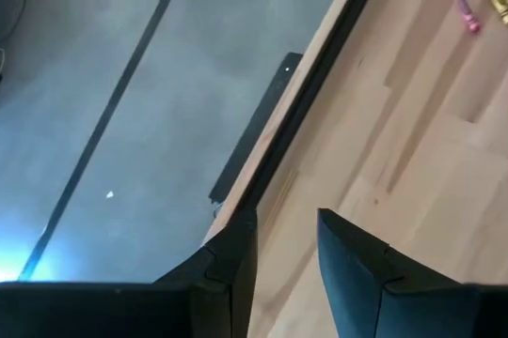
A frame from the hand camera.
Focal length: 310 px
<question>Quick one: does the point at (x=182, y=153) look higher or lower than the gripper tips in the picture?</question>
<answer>Higher.</answer>
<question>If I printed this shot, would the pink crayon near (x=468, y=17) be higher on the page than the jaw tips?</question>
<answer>Yes.</answer>
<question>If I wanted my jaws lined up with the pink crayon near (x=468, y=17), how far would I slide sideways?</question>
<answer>9.2 inches to the right.</answer>
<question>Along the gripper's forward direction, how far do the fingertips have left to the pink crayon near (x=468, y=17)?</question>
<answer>About 11.8 inches.</answer>
